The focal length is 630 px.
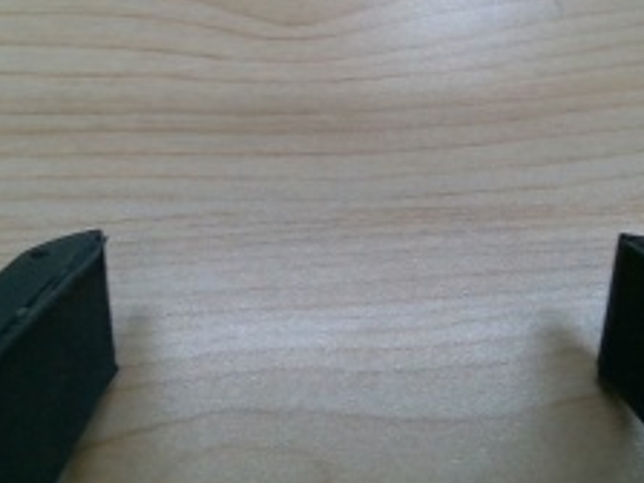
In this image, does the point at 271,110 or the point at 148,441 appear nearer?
the point at 148,441

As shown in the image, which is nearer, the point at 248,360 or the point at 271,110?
the point at 248,360

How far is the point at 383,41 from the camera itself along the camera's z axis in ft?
0.441

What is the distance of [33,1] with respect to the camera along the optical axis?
0.138 m

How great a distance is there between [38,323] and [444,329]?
2.48 inches

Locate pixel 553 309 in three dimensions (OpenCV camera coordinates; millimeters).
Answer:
(39, 11, 107)

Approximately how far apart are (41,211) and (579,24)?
119 millimetres

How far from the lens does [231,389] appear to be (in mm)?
99

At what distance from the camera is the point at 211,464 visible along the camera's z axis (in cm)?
9.3

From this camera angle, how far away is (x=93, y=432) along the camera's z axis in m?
0.095

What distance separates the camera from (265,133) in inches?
4.81

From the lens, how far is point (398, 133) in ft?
0.404

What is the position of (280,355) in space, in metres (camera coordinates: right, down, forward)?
(-0.007, 0.018, 0.102)

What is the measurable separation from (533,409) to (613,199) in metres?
0.044

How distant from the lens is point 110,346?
97 millimetres

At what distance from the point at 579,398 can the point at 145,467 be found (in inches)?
2.68

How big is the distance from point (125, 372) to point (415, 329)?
48 millimetres

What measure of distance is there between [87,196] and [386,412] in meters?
0.066

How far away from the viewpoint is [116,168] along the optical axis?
0.117 metres

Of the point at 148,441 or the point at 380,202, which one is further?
the point at 380,202

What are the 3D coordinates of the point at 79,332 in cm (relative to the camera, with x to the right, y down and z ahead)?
(-3.1, 1.1, 7.8)
